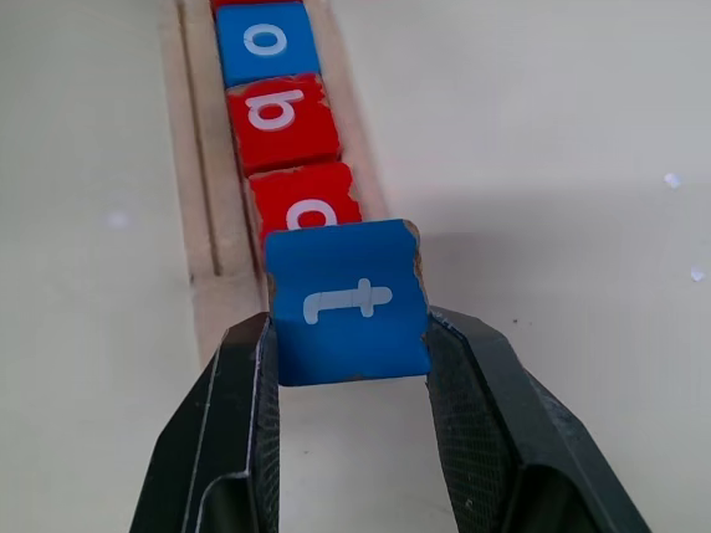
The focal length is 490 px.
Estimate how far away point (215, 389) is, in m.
0.071
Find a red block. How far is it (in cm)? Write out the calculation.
Location: (281, 117)
Edges: (236, 131), (331, 114)
Span in the image = √((331 - 236)² + (131 - 114)²) = 97 px
Physical span ≈ 2.9 cm
Distance from the camera = focal length · physical span / span in the image = 490 · 2.9 / 97 = 14.6 cm
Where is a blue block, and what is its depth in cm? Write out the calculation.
Location: (361, 329)
Edges: (271, 310), (424, 295)
Span in the image = √((424 - 271)² + (310 - 295)²) = 154 px
Physical span ≈ 3.0 cm
Distance from the camera = focal length · physical span / span in the image = 490 · 3.0 / 154 = 9.5 cm
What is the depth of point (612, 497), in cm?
5.6
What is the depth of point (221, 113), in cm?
15.5
